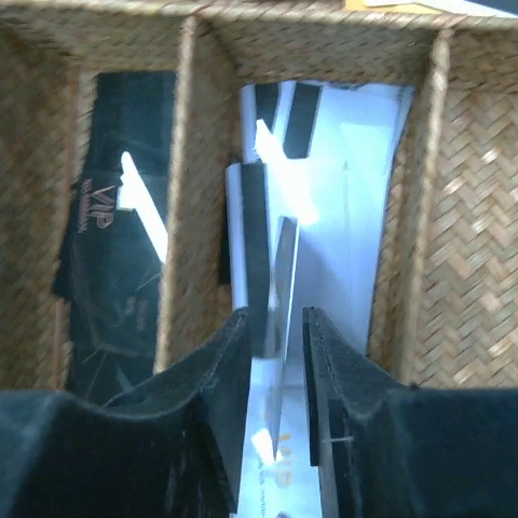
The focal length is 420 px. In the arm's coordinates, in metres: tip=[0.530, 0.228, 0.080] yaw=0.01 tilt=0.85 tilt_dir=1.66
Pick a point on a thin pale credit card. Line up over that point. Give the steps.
Thin pale credit card: pixel (282, 275)
Where the gripper would land: (295, 302)
Gap right in the image ≈ -0.006 m
Gap up in the image ≈ 0.012 m
Image right, in the arm's axes = (cos(yaw), sin(yaw)) = (cos(0.01), sin(0.01)) = (1.000, 0.010)
Image up, in the arm's axes = (-sin(yaw), cos(yaw)) = (-0.010, 1.000)
Move = gap right × image right + gap up × image up = -0.006 × (1.000, 0.010) + 0.012 × (-0.010, 1.000) = (-0.006, 0.012) m
Target = tip + move = (0.530, 0.228) + (-0.006, 0.012) = (0.524, 0.240) m
Distance to move = √((-0.006)² + 0.012²) = 0.013 m
Lined up to begin with (within 0.02 m)? 0.013 < 0.02, so yes
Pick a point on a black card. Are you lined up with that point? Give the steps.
Black card: pixel (112, 248)
Where the gripper would land: (295, 302)
Gap right in the image ≈ -0.089 m
Gap up in the image ≈ 0.026 m
Image right, in the arm's axes = (cos(yaw), sin(yaw)) = (cos(0.01), sin(0.01)) = (1.000, 0.010)
Image up, in the arm's axes = (-sin(yaw), cos(yaw)) = (-0.010, 1.000)
Move = gap right × image right + gap up × image up = -0.089 × (1.000, 0.010) + 0.026 × (-0.010, 1.000) = (-0.089, 0.025) m
Target = tip + move = (0.530, 0.228) + (-0.089, 0.025) = (0.441, 0.253) m
Distance to move = √((-0.089)² + 0.025²) = 0.092 m
Lined up (within 0.02 m)? 0.092 ≥ 0.02, so no
